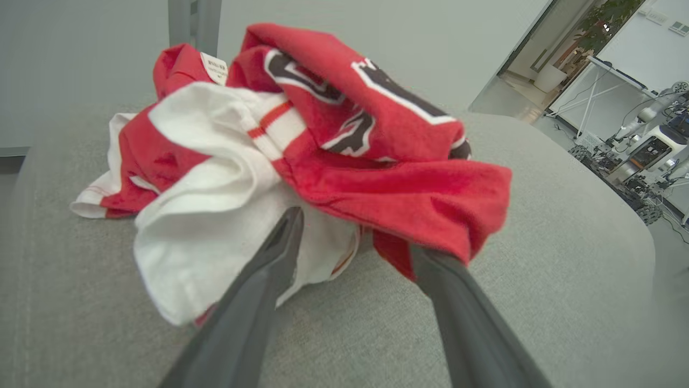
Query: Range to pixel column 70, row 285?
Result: Somewhere near 143 mm.
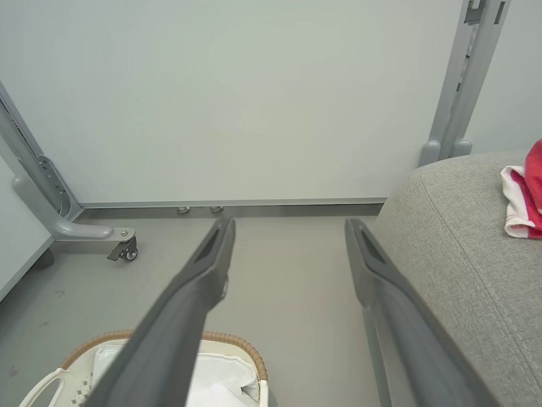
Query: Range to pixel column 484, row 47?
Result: Somewhere near 479 mm.
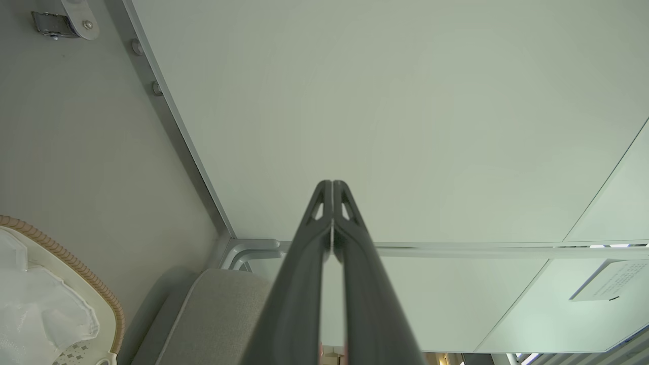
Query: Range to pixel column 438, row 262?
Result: Somewhere near 861 mm.
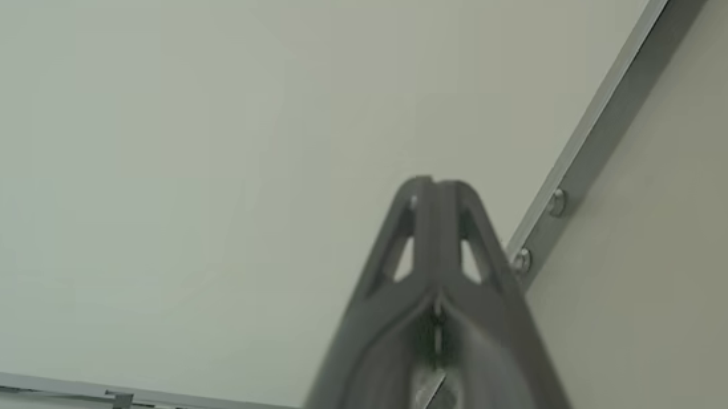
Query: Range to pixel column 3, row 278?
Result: Somewhere near 748 mm.
